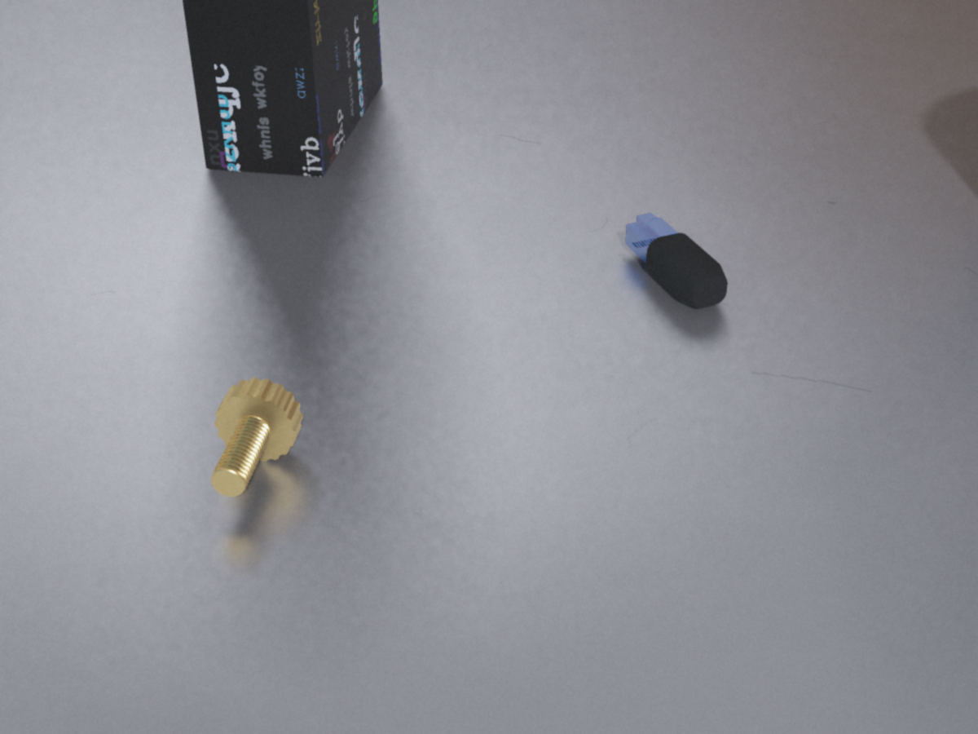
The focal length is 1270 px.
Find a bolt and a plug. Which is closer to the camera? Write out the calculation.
Bolt: pixel (253, 431), depth ≈ 28.8 cm
Plug: pixel (677, 262), depth ≈ 35.5 cm
Compare the depths: 28.8 < 35.5
Closer: bolt
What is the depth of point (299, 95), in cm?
41.3
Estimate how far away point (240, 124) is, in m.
0.423
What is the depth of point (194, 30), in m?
0.407
